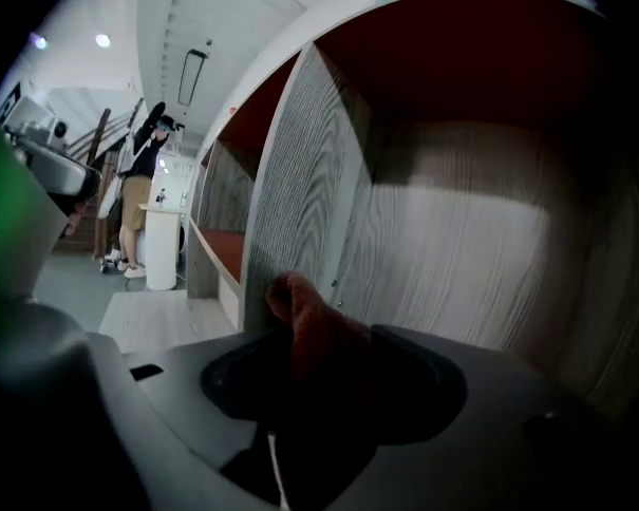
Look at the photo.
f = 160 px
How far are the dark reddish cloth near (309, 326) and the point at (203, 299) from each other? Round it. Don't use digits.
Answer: Seventy-five centimetres
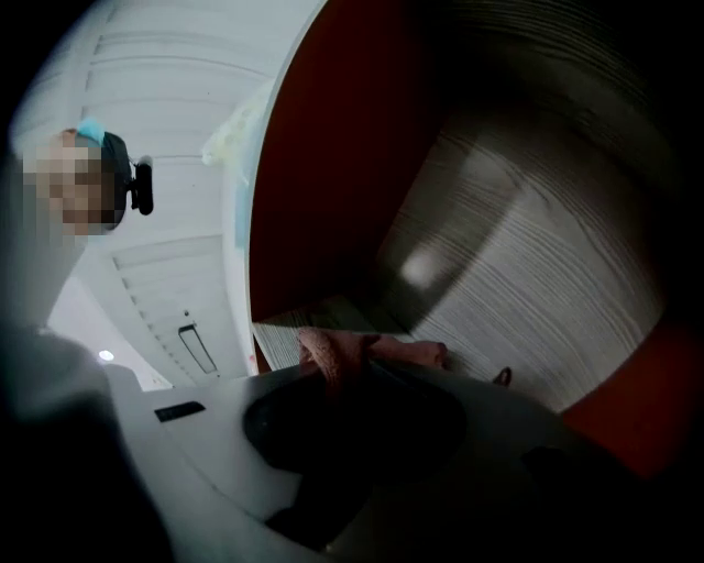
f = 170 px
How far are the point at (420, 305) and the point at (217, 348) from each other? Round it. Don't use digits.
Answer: Three hundred thirty-eight centimetres
